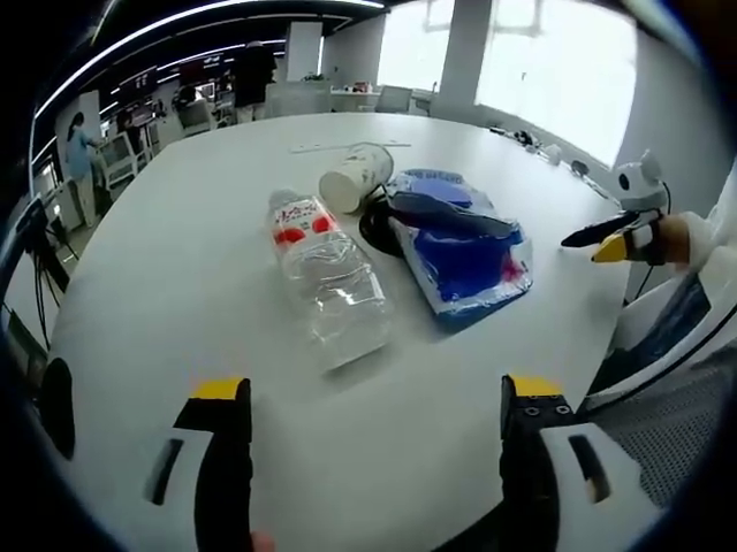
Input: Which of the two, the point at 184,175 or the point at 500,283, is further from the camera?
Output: the point at 184,175
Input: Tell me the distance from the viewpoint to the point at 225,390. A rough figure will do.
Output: 0.08 m
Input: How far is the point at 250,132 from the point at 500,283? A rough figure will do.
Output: 0.79 m
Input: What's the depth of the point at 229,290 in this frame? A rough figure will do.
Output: 0.18 m
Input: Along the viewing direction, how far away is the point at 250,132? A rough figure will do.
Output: 0.60 m
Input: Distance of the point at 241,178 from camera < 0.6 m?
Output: yes
